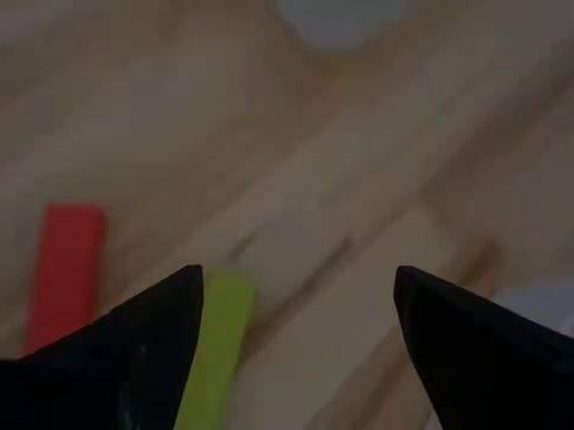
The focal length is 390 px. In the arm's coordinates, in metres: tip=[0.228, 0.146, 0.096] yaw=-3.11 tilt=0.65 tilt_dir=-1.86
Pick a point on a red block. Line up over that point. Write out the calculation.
Red block: pixel (62, 277)
Spot straight below the gripper: (244, 302)
Error right in the picture ≈ -0.088 m
Error up in the picture ≈ 0.011 m
Picture right, in the arm's axes = (cos(yaw), sin(yaw)) = (cos(-3.11), sin(-3.11)) = (-1.000, -0.032)
Picture up, in the arm's axes = (-sin(yaw), cos(yaw)) = (0.032, -1.000)
Move = error right · picture right + error up · picture up = -0.088 · (-1.000, -0.032) + 0.011 · (0.032, -1.000) = (0.088, -0.008) m
Goal = tip + move = (0.228, 0.146) + (0.088, -0.008) = (0.316, 0.138) m
Length of the move = √(0.088² + (-0.008)²) = 0.088 m
Lined up before the move (within 0.02 m)? 0.088 ≥ 0.02, so no
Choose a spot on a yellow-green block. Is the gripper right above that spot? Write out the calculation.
Yellow-green block: pixel (213, 346)
Spot straight below the gripper: (244, 302)
Error right in the picture ≈ -0.015 m
Error up in the picture ≈ -0.023 m
Picture right, in the arm's axes = (cos(yaw), sin(yaw)) = (cos(-3.11), sin(-3.11)) = (-1.000, -0.032)
Picture up, in the arm's axes = (-sin(yaw), cos(yaw)) = (0.032, -1.000)
Move = error right · picture right + error up · picture up = -0.015 · (-1.000, -0.032) + (-0.023) · (0.032, -1.000) = (0.014, 0.023) m
Goal = tip + move = (0.228, 0.146) + (0.014, 0.023) = (0.242, 0.169) m
Length of the move = √(0.014² + 0.023²) = 0.027 m
Lined up (within 0.02 m)? 0.027 ≥ 0.02, so no
